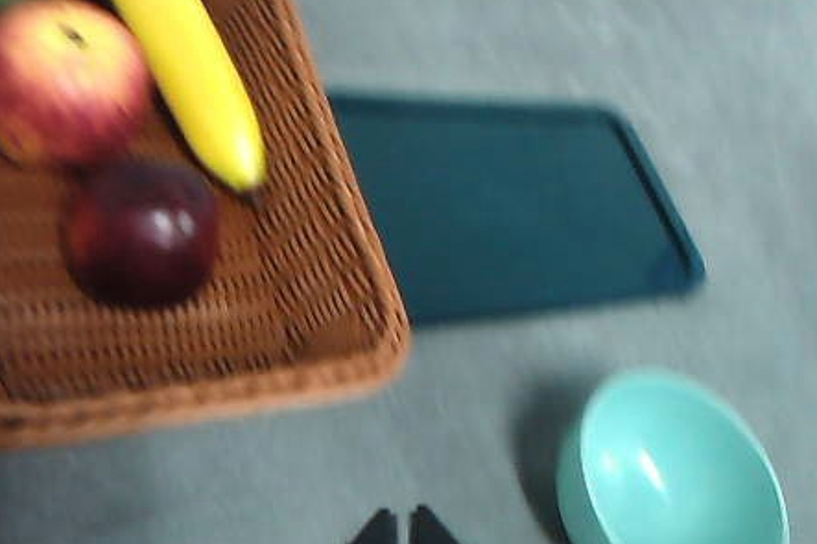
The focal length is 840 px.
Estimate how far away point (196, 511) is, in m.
0.36
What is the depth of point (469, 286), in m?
0.48
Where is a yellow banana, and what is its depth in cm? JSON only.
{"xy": [166, 28], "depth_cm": 40.1}
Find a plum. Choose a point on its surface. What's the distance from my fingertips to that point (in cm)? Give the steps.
Where the fingertips would meet: at (411, 532), depth ≈ 12.3 cm
Plum: at (142, 231), depth ≈ 33.6 cm
Forward = object depth - fingertip depth = 33.6 - 12.3 = 21.3 cm
Right of the fingertips ≈ -10.6 cm
Down from the fingertips ≈ -7.0 cm
Total distance = sqrt(forward^2 + right^2 + down^2) = sqrt(21.3^2 + (-10.6)^2 + (-7.0)^2) = 24.8 cm
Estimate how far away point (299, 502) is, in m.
0.38
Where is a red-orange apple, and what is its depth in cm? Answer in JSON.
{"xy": [61, 78], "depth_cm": 34.4}
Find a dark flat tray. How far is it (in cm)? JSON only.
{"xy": [511, 201], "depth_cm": 52.8}
